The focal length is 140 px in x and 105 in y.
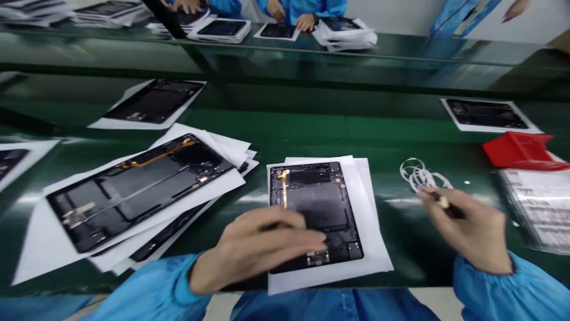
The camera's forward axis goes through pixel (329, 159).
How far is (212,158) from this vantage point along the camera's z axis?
285mm

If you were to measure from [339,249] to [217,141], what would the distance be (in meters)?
0.377

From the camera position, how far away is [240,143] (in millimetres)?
310

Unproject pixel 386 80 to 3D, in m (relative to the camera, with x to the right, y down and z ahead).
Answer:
(0.416, -0.761, 1.013)

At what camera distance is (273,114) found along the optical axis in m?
0.465

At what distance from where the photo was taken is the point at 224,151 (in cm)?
29.8

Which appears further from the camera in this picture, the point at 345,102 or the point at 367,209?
the point at 345,102

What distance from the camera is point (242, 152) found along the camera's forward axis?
30.2cm

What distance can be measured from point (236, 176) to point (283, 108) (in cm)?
84.8

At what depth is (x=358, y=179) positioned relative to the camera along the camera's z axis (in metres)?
0.306

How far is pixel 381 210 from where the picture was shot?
0.361 m

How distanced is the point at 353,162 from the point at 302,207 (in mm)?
168

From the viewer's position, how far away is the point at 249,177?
333 millimetres

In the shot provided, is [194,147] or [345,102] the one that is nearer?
[194,147]

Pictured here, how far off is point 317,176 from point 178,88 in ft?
1.937

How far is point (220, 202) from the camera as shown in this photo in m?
0.300

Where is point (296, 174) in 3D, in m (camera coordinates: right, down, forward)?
(-0.073, 0.045, 0.306)

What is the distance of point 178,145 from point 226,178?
15.2 cm

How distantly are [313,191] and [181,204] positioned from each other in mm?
230

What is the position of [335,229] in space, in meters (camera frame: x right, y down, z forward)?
(0.012, 0.171, 0.258)
